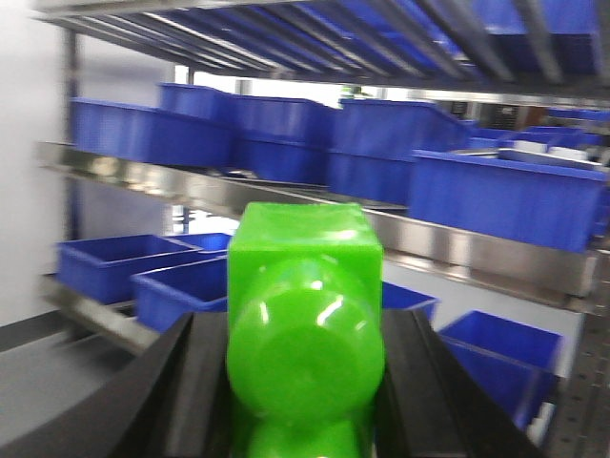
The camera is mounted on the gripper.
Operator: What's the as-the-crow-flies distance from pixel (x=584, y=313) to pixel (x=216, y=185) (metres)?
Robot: Around 0.92 m
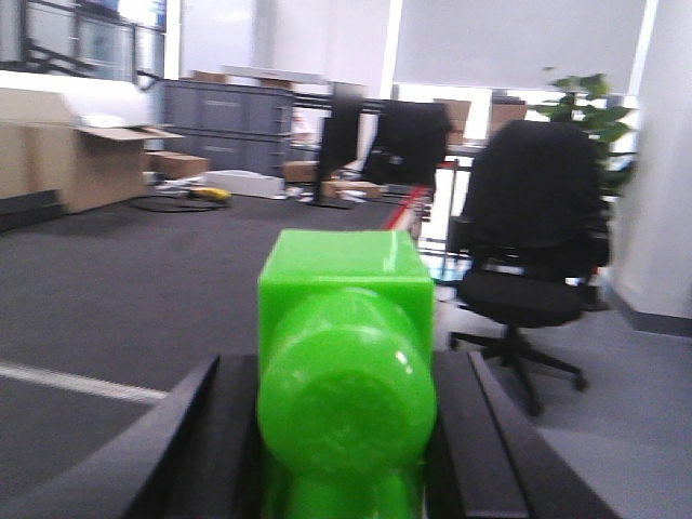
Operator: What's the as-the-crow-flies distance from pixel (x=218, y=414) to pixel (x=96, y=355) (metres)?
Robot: Around 0.74 m
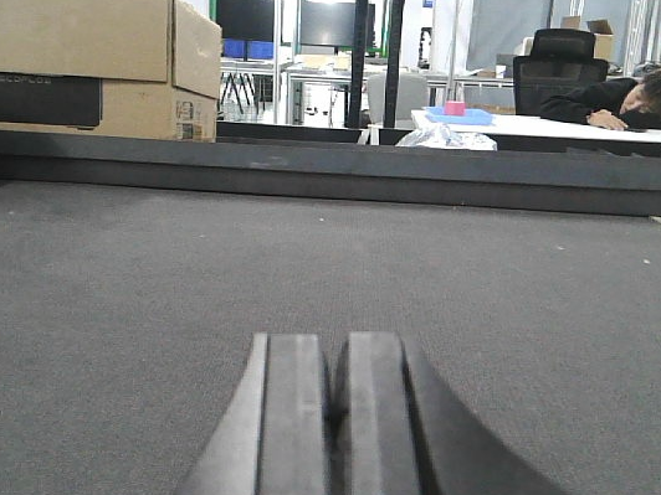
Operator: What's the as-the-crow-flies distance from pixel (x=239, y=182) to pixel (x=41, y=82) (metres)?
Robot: Around 0.34 m
